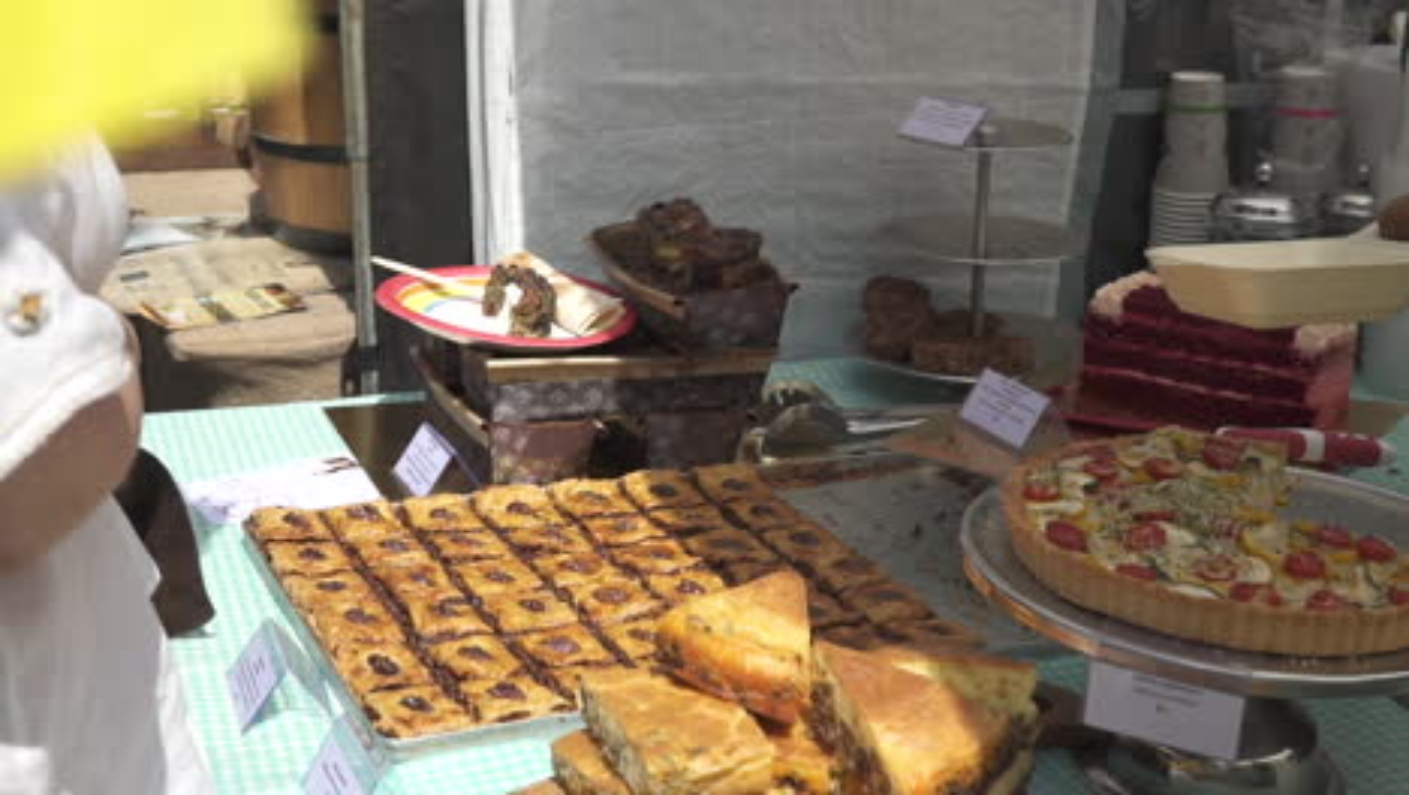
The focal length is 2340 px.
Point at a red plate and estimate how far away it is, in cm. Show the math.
Location: (474, 320)
Edge pixels: (377, 296), (627, 332)
Size in pixels = sqrt((627 - 377)^2 + (332 - 296)^2) = 253 px
Physical size ≈ 25.5 cm
Depth = focal length * physical size / size in pixels = 2340 * 25.5 / 253 = 235.8 cm
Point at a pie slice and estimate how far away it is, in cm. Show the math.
Location: (745, 645)
Edge pixels: (657, 627), (808, 654)
Size in pixels = sqrt((808 - 657)^2 + (654 - 627)^2) = 153 px
Physical size ≈ 11.0 cm
Depth = focal length * physical size / size in pixels = 2340 * 11.0 / 153 = 168.2 cm
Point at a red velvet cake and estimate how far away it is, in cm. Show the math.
Location: (1211, 362)
Edge pixels: (1085, 341), (1347, 389)
Size in pixels = sqrt((1347 - 1085)^2 + (389 - 341)^2) = 266 px
Physical size ≈ 26.3 cm
Depth = focal length * physical size / size in pixels = 2340 * 26.3 / 266 = 231.4 cm
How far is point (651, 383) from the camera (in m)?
2.279
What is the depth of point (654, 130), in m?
2.723
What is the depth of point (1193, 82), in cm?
286.0
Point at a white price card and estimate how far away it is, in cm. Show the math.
Location: (1163, 712)
Edge pixels: (1088, 691), (1238, 733)
Size in pixels = sqrt((1238 - 1088)^2 + (733 - 691)^2) = 156 px
Physical size ≈ 10.9 cm
Depth = focal length * physical size / size in pixels = 2340 * 10.9 / 156 = 163.5 cm
